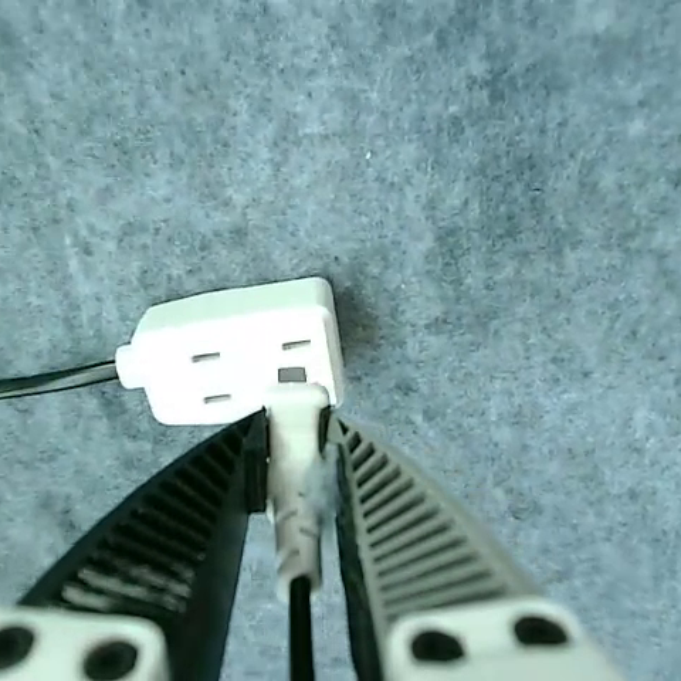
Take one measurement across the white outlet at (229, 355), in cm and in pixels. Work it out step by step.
Real size: about 5.7 cm
Edges: (118, 373), (338, 339)
Apparent size = sqrt((338 - 118)^2 + (373 - 339)^2) = 223 px
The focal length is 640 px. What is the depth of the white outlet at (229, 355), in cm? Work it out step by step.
Depth = focal length * real size / apparent size = 640 * 5.7 / 223 = 16.4 cm
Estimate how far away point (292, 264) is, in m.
0.162
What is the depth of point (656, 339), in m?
0.176
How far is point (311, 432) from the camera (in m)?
0.126
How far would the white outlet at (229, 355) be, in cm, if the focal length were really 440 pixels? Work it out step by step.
Depth = focal length * real size / apparent size = 440 * 5.7 / 223 = 11.2 cm
